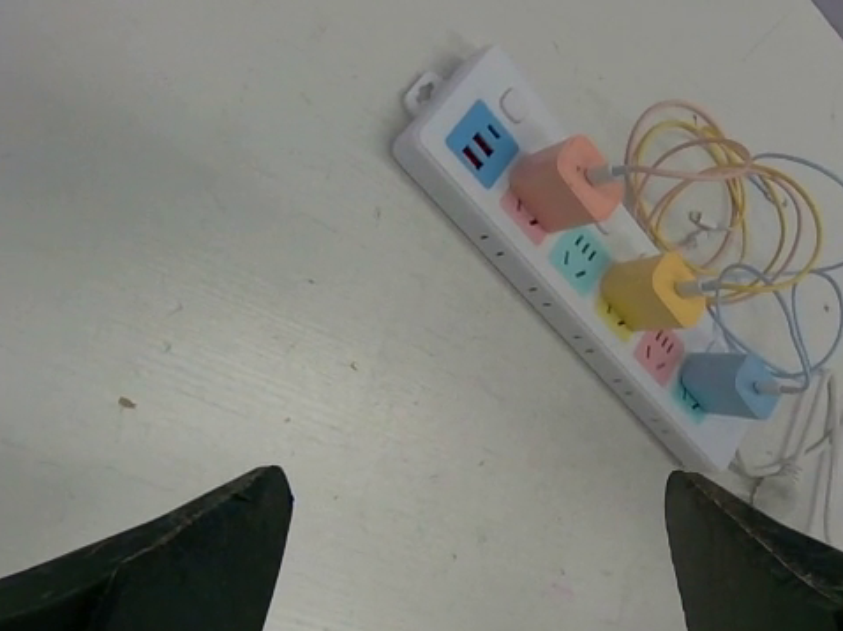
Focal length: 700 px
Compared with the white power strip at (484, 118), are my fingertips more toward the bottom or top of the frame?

Bottom

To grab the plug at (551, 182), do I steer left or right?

Right

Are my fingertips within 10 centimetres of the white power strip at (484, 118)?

No

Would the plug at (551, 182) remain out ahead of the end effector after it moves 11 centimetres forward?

Yes

